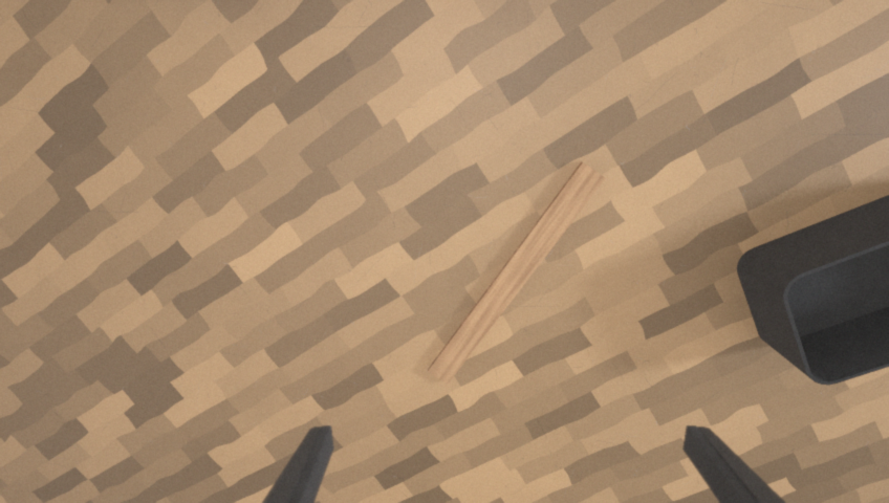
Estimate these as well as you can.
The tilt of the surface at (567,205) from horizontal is 0°.
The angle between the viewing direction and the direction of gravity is 17°.
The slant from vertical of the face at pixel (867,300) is 90°.
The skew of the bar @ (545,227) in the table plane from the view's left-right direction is 57°.
